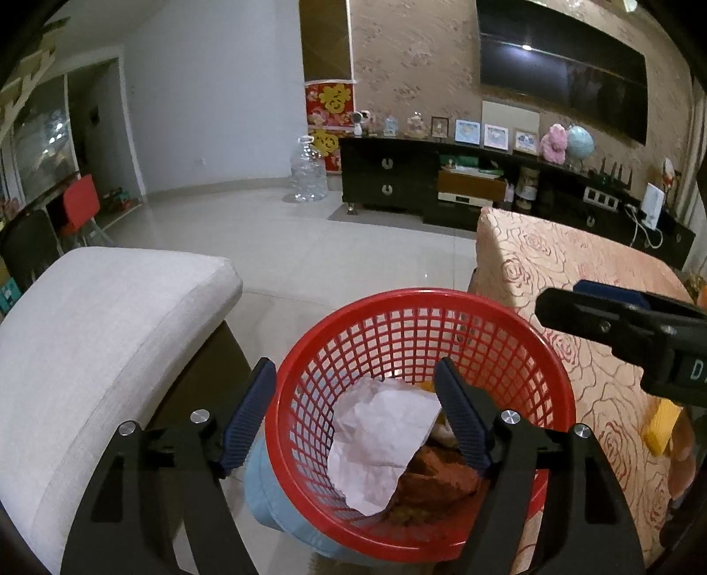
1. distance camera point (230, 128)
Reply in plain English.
As far as I can tell, point (230, 128) is 69.5 inches from the camera.
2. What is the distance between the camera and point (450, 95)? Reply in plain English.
The camera is separated from point (450, 95) by 48.4 inches.
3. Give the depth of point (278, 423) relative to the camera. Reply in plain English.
The z-distance from the camera to point (278, 423) is 6.0 inches.
